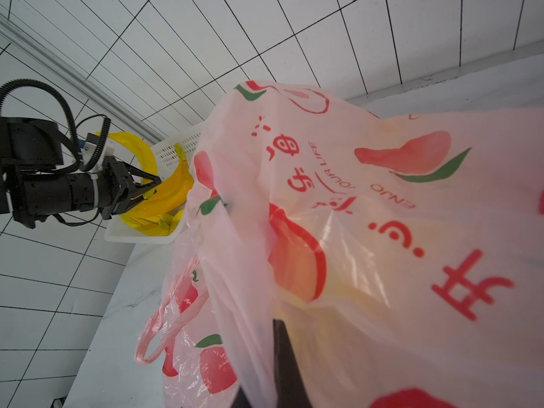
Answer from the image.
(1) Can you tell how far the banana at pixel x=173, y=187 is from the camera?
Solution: 58.6 cm.
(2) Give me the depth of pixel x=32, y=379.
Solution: Around 55.4 cm.
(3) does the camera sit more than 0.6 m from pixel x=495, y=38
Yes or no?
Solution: no
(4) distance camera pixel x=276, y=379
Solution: The camera is 6.6 cm from pixel x=276, y=379.
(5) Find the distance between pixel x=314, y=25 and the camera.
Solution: Its depth is about 35.9 cm.
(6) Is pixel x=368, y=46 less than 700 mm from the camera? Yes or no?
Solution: yes
